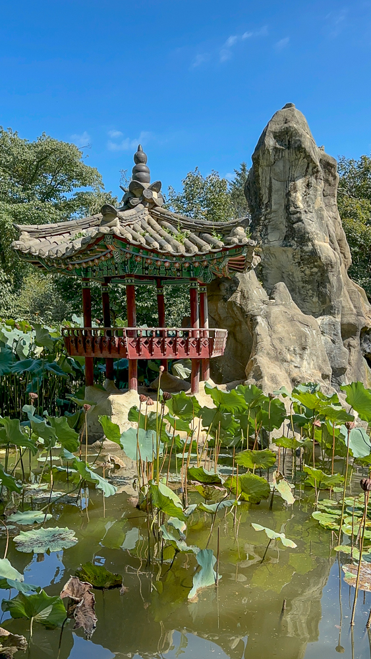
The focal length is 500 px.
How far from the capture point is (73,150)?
68.2 ft

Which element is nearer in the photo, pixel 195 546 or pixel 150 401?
pixel 195 546

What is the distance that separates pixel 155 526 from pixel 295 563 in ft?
3.49

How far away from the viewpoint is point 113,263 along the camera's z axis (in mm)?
7621

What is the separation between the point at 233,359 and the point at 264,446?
136 inches

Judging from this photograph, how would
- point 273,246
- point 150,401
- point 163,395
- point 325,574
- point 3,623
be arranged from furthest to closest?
1. point 273,246
2. point 150,401
3. point 163,395
4. point 325,574
5. point 3,623

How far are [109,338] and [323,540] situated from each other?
4.43m

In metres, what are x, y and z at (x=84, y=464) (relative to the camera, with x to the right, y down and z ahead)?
(-0.75, 1.00, 3.69)

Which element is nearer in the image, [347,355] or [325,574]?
[325,574]

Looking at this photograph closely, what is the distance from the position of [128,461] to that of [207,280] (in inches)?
136

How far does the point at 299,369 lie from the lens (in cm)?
870

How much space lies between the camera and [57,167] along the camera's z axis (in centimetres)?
2097

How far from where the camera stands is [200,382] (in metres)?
8.66

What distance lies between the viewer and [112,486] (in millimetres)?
3584

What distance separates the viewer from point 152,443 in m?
3.74

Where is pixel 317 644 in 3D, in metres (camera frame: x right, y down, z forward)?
(0.71, 1.70, 2.69)

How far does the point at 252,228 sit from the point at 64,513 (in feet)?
26.7

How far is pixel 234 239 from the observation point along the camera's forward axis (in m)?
7.37

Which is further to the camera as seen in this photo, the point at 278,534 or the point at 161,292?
the point at 161,292

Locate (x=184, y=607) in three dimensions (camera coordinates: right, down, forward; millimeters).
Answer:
(-8, 1701, 3039)

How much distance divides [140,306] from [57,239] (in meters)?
4.62

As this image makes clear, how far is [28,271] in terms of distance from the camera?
20.5 metres

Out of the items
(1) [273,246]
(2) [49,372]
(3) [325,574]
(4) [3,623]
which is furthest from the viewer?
(1) [273,246]
